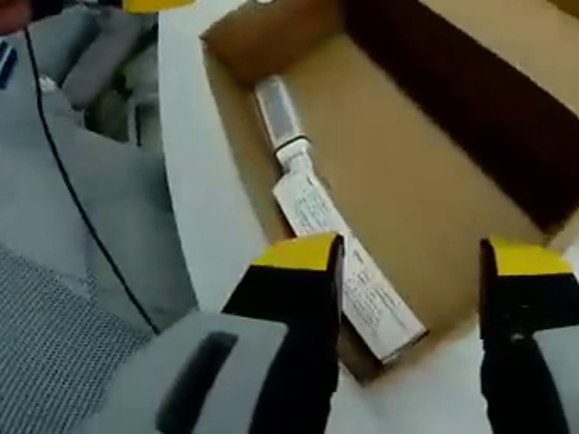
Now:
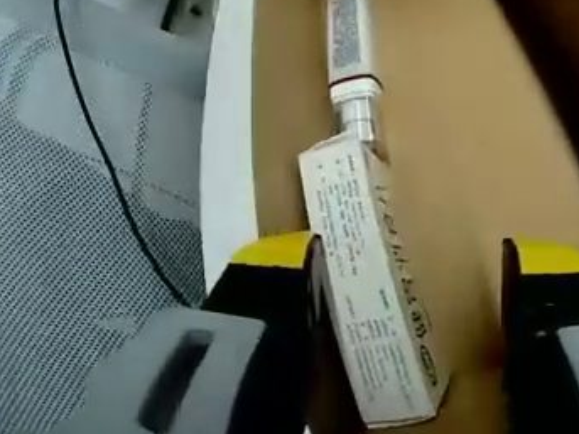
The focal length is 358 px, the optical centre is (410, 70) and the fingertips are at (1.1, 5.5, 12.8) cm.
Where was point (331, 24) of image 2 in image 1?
[264, 109]
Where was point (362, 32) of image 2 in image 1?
[289, 109]
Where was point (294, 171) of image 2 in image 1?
[265, 204]
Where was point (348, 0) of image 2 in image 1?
[273, 89]
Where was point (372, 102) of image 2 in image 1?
[309, 154]
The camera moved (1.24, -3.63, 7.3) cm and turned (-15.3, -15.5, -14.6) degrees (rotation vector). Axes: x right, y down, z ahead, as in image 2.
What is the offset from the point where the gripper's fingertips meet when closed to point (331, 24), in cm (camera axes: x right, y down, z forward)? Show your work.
Same point in image 1: (264, 109)
Lens distortion: too large to triangulate
Depth by eye: about 22.0 cm
Right of the camera: about -5.0 cm
Down from the camera: about -2.9 cm
From the fingertips = (right, down, depth) - fingertips = (-5.0, -2.9, 22.0) - (1.1, 5.5, 12.8) = (-6.1, -8.4, 9.2) cm
Would closing now pinch that exact spot? no
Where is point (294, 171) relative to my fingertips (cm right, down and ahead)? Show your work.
Same point in image 1: (265, 204)
Lens distortion: significant, but it mostly cancels in the depth
Without the rotation = (265, 204) rotated by (15.3, 15.5, 14.6) degrees = (359, 74)
Parallax in y = 74 - 171 = -97 px
Pixels from centre = 74 - 70 = 4 px
Depth = (focal length * move down - pixels from centre * move ahead) / parallax = (358 * (-3.63) - 4 * 7.3) / (-97) = (-1299.54 - 29.2) / (-97) = -1328.74 / (-97) = 13.7 cm
Right of the camera: about -4.7 cm
Down from the camera: about 4.1 cm
From the fingertips = (right, down, depth) - fingertips = (-4.7, 4.1, 13.7) - (1.1, 5.5, 12.8) = (-5.8, -1.4, 0.9) cm
Would closing now pinch that exact spot? no
